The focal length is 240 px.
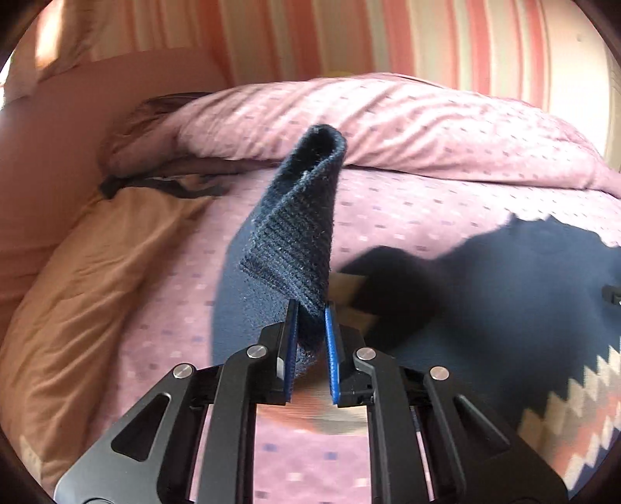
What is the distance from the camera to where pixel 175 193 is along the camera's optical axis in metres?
0.492

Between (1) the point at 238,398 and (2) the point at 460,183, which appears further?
(2) the point at 460,183

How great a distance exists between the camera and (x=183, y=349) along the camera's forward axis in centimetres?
23.4

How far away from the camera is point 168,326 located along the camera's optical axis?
25.9 centimetres

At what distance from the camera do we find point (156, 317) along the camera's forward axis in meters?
0.272

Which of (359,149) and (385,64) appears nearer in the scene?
(359,149)

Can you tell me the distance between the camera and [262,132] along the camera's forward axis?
1.435 feet

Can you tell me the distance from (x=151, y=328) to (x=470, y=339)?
1.244ft

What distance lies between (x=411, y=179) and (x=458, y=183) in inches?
4.41

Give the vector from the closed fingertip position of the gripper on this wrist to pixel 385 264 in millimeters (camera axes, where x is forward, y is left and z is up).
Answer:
(153, -92, 15)

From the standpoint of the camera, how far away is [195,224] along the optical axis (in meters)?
0.422

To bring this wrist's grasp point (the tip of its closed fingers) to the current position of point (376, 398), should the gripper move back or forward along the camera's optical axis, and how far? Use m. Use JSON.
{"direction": "back", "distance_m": 0.076}

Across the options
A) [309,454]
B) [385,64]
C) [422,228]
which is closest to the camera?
[309,454]

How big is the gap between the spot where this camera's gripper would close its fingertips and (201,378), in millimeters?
75

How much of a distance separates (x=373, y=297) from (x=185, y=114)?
554 millimetres

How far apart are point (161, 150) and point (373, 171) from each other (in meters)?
0.511

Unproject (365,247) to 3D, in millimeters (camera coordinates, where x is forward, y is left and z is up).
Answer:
(318, -75, 2)

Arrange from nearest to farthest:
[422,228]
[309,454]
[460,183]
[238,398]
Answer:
[238,398], [309,454], [422,228], [460,183]

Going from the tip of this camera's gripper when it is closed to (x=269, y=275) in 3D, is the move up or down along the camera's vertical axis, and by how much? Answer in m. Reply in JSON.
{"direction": "up", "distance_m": 0.021}

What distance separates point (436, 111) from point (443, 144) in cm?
9.0

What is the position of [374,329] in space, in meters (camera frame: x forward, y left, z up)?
(0.219, -0.063, -0.078)

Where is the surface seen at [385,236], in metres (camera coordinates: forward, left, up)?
(0.329, -0.107, 0.017)

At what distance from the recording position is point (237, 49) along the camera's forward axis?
100.1cm

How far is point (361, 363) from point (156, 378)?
25.9 centimetres

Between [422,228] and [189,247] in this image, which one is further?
[189,247]

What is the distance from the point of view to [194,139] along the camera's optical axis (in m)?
0.461

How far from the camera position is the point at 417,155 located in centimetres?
41.4
